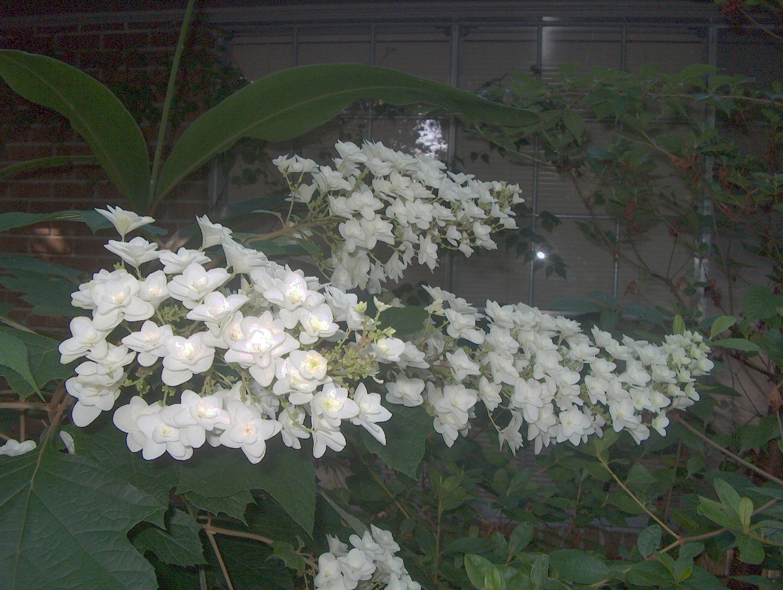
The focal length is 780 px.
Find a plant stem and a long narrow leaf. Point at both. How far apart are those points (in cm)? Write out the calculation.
Plant stem: pixel (249, 536), depth ≈ 52.4 cm
Long narrow leaf: pixel (312, 107), depth ≈ 57.5 cm
Offset in the image plane ≈ 30.4 cm
Depth offset = 57.5 - 52.4 = 5.1 cm
Straight-line distance = √(offset in the image plane² + depth offset²) = √(30.4² + 5.1²) = 30.8 cm
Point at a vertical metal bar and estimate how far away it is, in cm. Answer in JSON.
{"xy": [707, 178], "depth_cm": 139.6}
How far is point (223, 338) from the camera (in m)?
0.364
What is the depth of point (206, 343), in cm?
36.2
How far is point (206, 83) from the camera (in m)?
1.516
